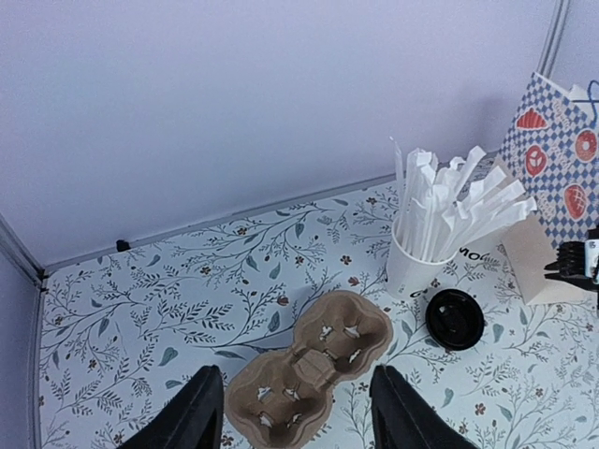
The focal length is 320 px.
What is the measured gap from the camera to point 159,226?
529 mm

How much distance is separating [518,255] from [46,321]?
0.780 meters

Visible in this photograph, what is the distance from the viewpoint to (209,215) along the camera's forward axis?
555mm

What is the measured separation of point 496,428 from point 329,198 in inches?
18.06

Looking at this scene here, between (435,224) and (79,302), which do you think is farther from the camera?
(79,302)

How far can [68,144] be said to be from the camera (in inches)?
14.31

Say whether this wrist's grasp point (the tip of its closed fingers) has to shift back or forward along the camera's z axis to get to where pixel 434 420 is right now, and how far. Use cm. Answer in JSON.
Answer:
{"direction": "back", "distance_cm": 3.4}

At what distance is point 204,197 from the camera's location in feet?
1.724

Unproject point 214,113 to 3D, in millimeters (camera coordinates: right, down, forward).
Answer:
(-116, -151, 428)

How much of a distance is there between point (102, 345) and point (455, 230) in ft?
1.511

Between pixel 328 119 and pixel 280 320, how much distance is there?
322 mm

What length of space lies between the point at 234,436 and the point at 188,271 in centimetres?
25.0

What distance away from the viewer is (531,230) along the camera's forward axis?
1.366 feet

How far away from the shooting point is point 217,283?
44.9 cm

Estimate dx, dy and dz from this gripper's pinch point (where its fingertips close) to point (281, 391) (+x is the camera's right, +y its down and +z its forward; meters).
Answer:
(-0.018, 0.151, 0.247)

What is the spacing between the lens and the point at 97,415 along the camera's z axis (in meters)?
0.299

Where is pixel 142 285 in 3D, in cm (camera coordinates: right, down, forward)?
(-23.5, 10.1, 44.2)

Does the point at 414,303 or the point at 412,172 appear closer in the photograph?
the point at 412,172

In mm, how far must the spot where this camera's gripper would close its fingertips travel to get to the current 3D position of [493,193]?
273

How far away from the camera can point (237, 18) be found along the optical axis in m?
0.344

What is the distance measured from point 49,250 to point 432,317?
2.103 feet

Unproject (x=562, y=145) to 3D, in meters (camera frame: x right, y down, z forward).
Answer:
(0.394, -0.110, 0.349)

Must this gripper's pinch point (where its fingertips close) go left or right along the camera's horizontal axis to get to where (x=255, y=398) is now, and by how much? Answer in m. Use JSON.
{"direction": "left", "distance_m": 0.047}

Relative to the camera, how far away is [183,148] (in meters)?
0.447

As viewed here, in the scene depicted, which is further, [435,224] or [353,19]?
[353,19]
